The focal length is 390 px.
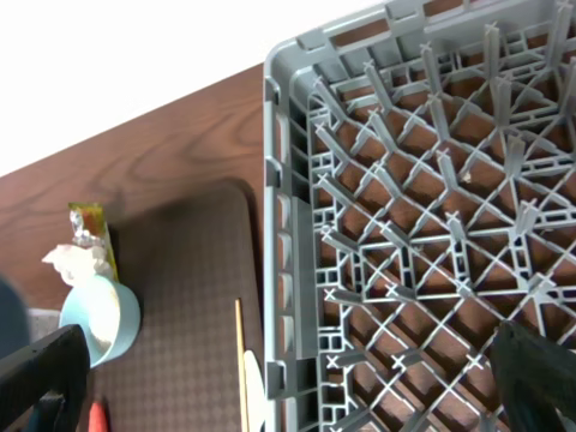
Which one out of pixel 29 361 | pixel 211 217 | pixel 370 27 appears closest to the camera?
pixel 29 361

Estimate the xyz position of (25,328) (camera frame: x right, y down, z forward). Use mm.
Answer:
(-198, 85, 295)

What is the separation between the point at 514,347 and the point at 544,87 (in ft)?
1.247

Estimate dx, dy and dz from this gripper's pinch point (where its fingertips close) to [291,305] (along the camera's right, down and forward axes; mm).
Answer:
(2, 50, 274)

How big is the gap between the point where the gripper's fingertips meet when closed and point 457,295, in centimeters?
30.1

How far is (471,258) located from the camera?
359mm

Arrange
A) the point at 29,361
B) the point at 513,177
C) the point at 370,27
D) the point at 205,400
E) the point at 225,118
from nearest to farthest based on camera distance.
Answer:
the point at 29,361 < the point at 513,177 < the point at 370,27 < the point at 205,400 < the point at 225,118

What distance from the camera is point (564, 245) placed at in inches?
12.89

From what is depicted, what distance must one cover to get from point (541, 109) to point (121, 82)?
1.758 ft

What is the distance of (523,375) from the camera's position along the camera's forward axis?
7.2 cm

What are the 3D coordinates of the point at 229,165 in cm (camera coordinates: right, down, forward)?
(-7.9, -7.0, 53.3)

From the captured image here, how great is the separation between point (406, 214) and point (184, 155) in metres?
0.341

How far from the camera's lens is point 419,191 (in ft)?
1.312

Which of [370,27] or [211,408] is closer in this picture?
[370,27]

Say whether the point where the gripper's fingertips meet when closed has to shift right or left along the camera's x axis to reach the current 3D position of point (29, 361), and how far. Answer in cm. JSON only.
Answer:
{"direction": "left", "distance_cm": 4.7}

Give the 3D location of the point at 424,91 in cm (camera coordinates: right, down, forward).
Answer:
(14.9, -13.6, 42.3)

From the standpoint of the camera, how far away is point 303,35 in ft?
1.333

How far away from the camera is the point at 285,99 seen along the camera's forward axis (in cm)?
43.3

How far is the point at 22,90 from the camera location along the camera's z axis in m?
0.572

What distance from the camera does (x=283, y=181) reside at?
39.7 cm

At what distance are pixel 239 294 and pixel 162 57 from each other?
0.337m

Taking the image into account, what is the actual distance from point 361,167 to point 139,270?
0.349 m

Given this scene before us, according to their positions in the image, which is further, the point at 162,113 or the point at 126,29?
the point at 162,113

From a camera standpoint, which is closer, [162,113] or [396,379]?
[396,379]

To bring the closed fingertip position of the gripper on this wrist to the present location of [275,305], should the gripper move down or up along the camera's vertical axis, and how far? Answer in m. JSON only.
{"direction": "down", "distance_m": 0.044}

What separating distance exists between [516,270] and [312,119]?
0.273 metres

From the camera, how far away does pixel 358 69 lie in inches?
17.49
